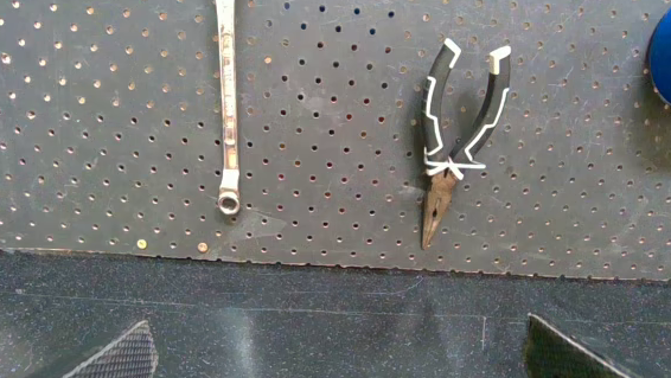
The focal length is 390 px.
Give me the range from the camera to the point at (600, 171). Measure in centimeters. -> 32.2 cm or so.
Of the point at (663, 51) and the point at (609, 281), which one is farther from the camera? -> The point at (609, 281).
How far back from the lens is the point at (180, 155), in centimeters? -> That's 30.5 cm.
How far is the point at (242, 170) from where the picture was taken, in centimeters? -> Close to 31.1 cm.
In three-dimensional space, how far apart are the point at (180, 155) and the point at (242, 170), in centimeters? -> I'd say 5.0 cm.
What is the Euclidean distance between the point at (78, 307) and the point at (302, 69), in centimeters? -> Just about 24.3 cm.
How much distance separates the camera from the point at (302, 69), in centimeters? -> 29.3 cm or so.
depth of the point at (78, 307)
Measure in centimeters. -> 27.6 cm, roughly.
